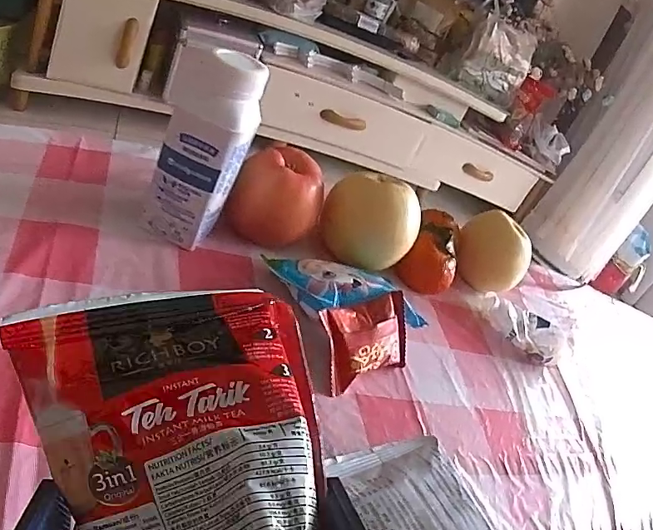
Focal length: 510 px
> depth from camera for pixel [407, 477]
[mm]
245 mm
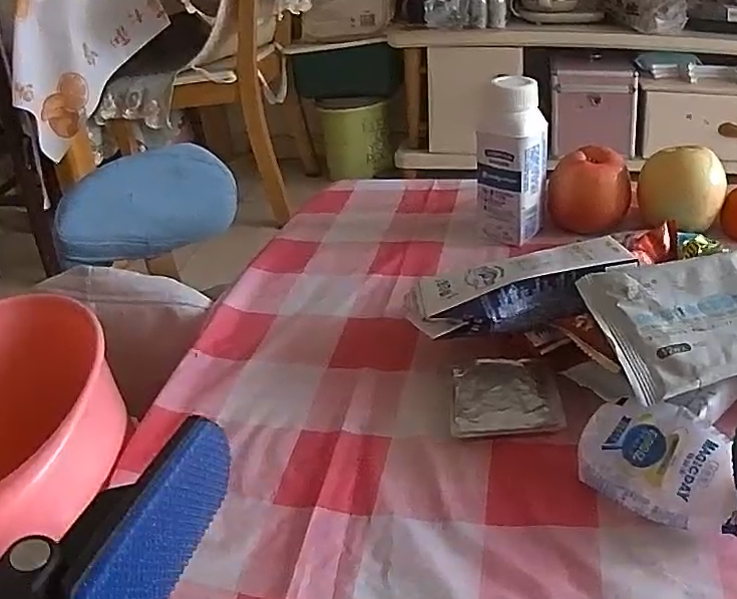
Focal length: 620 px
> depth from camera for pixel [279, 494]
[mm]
314 mm
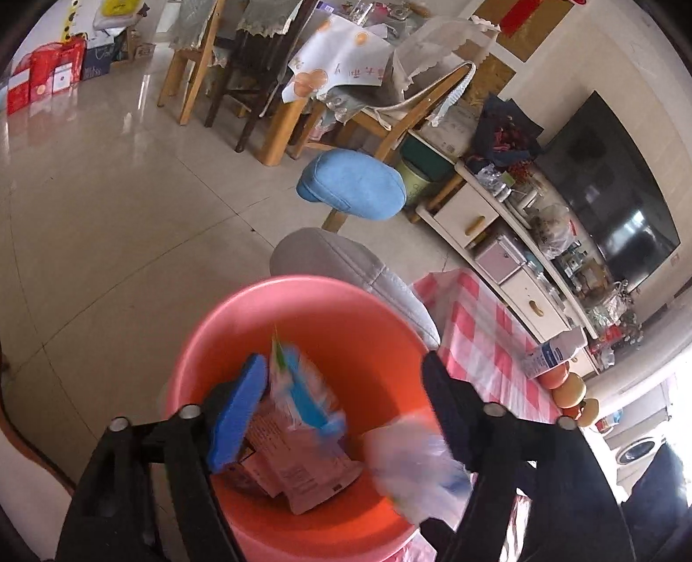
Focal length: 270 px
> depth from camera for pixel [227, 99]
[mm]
1388 mm
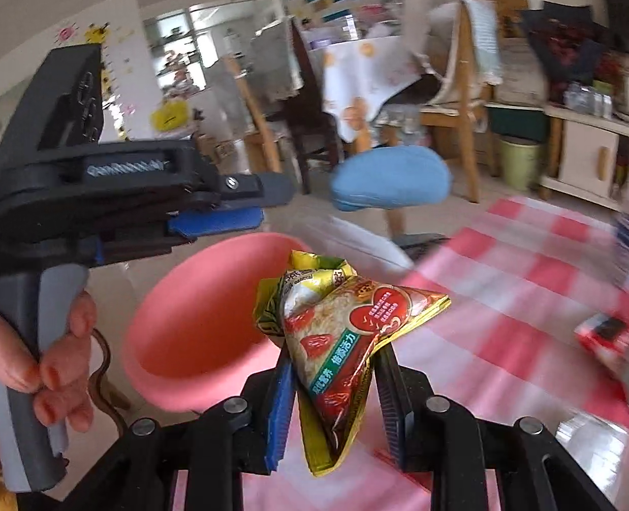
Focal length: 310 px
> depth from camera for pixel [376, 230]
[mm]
1249 mm
